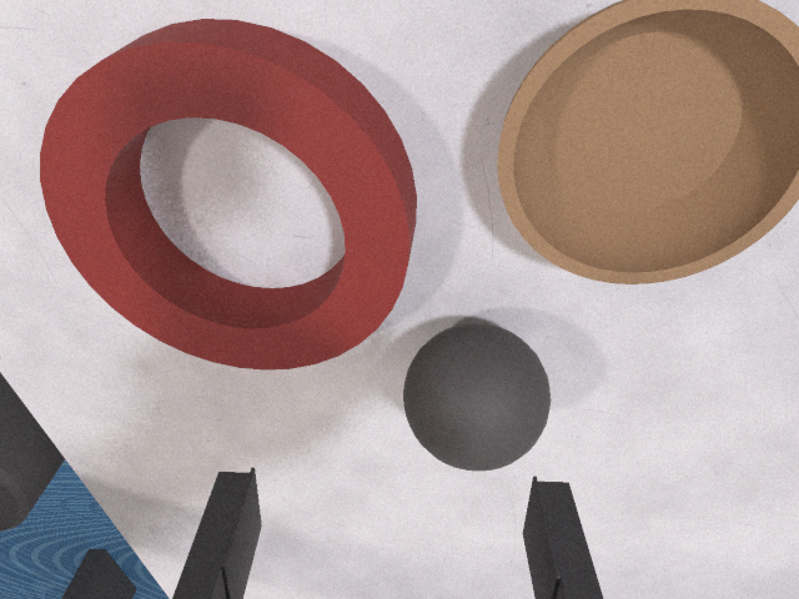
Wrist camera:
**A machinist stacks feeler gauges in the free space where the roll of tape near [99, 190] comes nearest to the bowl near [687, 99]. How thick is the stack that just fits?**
0.028 metres

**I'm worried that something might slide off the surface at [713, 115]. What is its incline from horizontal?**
0 deg

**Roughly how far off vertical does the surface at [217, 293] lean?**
0 deg

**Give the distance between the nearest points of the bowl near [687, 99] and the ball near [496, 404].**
0.035 metres

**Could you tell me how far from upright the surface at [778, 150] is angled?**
25 deg

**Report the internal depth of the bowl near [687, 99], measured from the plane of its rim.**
0.019 metres

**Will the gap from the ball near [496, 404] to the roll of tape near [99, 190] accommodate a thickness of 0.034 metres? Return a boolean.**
False

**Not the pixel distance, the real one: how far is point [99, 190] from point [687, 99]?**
0.173 metres

